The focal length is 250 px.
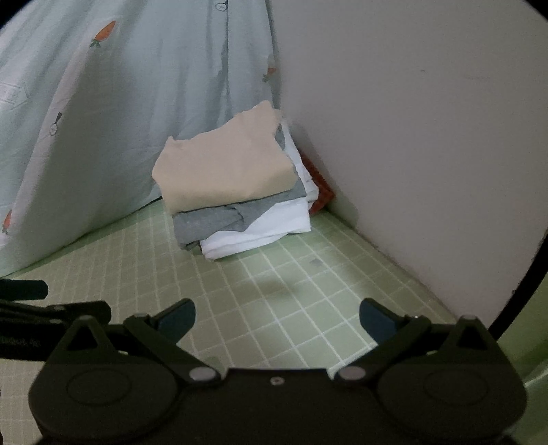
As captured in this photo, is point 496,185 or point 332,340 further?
point 332,340

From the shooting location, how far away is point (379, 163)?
1.128ft

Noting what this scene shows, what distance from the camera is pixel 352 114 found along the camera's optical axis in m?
0.35

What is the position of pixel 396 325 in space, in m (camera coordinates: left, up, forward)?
(-0.045, -0.033, 0.089)

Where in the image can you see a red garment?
[322,191]

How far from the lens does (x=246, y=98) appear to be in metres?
0.51

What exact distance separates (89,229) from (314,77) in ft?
1.98

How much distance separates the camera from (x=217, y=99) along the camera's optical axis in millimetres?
510

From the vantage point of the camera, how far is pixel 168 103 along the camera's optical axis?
0.45 metres

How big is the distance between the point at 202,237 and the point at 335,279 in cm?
20.7

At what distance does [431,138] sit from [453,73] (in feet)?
0.29

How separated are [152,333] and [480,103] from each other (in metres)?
0.31

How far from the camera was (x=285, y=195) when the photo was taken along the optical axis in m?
0.38

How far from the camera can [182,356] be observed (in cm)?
6.2

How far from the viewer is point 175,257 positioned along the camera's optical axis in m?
0.42

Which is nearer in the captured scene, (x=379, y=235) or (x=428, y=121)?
(x=428, y=121)

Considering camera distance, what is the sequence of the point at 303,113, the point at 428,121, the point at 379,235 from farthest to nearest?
the point at 303,113 → the point at 379,235 → the point at 428,121

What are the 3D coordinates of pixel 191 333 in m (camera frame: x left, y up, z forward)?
(0.113, -0.119, 0.296)
